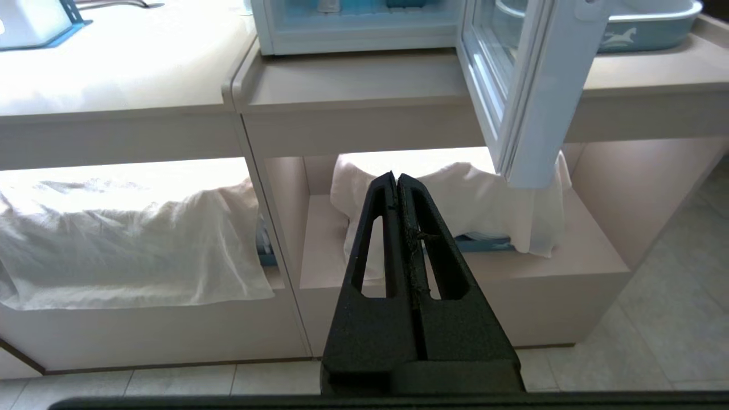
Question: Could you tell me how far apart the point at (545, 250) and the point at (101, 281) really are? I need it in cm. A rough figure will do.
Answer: 111cm

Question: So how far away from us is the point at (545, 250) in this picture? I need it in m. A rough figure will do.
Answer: 0.92m

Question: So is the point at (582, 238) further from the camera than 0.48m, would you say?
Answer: Yes

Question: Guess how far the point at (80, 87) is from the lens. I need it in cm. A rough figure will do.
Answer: 61cm

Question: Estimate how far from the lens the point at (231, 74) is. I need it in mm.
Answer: 567mm

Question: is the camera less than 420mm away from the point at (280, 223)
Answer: No

